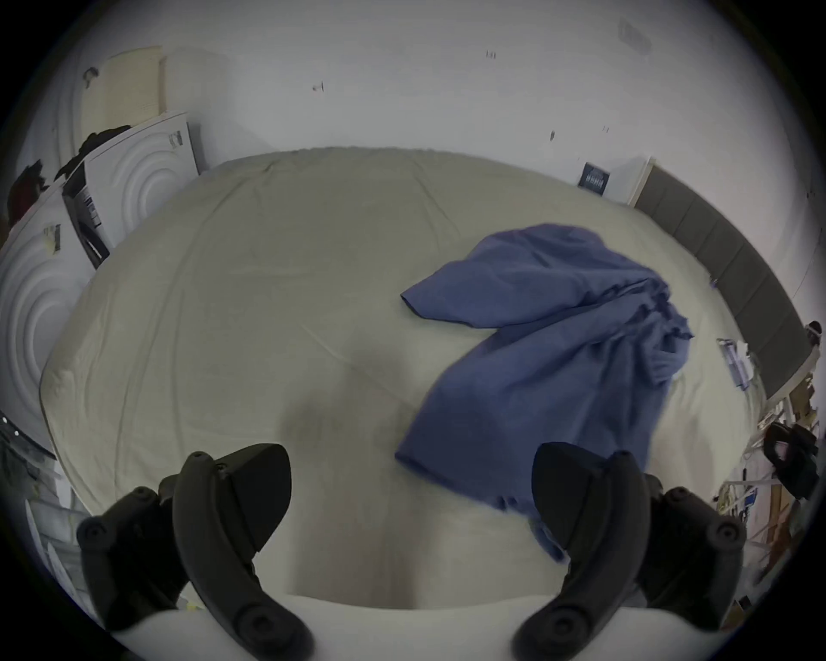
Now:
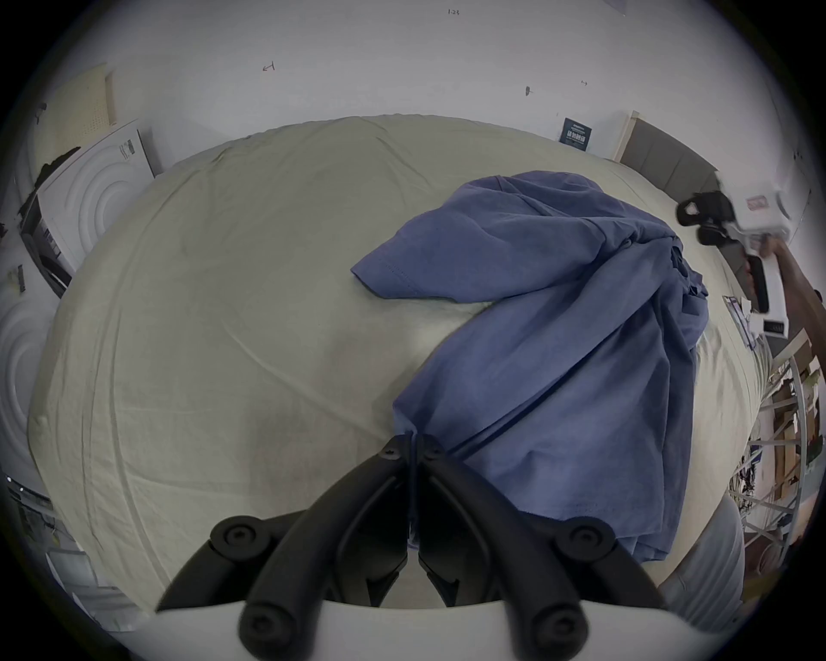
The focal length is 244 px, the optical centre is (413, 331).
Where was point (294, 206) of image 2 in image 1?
[350, 234]
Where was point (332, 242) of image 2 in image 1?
[383, 271]
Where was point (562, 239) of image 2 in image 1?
[556, 287]
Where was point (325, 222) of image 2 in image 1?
[376, 253]
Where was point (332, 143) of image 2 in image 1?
[376, 176]
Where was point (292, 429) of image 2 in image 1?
[350, 399]
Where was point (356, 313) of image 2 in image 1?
[402, 326]
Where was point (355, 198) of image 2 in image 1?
[400, 235]
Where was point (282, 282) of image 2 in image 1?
[344, 295]
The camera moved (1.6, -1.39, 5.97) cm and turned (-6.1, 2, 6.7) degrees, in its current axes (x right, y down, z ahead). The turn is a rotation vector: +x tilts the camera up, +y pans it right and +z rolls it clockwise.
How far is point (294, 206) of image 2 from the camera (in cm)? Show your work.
In image 1: (350, 234)
Lens distortion: too large to triangulate
Depth by eye ≈ 21.1 cm
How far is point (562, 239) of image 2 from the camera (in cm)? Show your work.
In image 1: (556, 287)
Lens distortion: too large to triangulate
Depth by eye ≈ 15.7 cm
